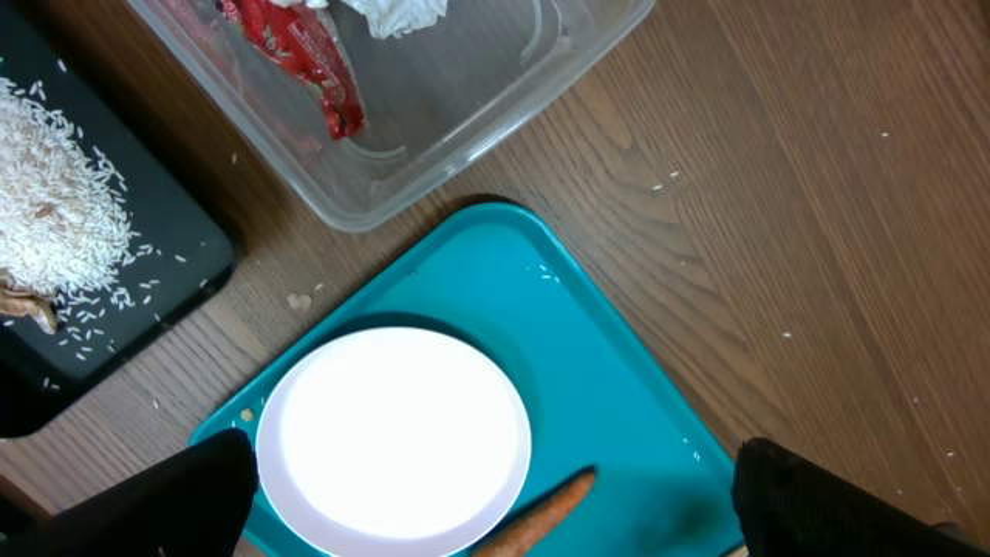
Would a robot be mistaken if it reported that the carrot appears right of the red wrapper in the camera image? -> no
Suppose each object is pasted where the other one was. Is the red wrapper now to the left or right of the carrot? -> right
